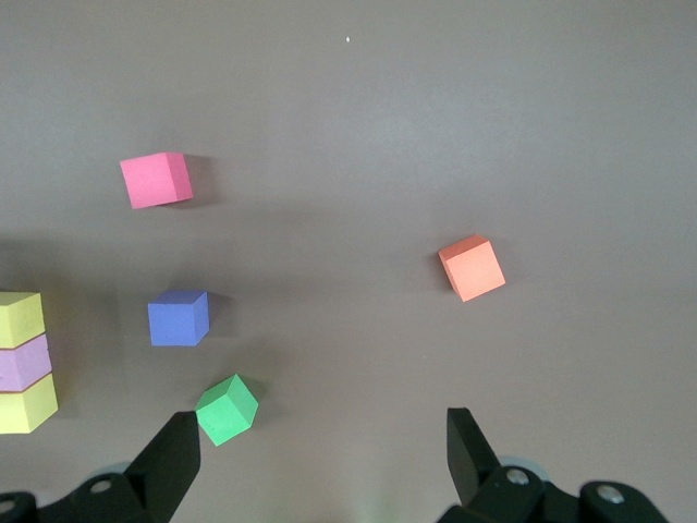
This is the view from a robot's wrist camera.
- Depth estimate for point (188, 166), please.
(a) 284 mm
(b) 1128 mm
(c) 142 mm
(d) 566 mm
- (d)
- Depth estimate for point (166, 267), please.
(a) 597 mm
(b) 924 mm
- (a)
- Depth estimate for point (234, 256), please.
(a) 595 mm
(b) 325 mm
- (a)
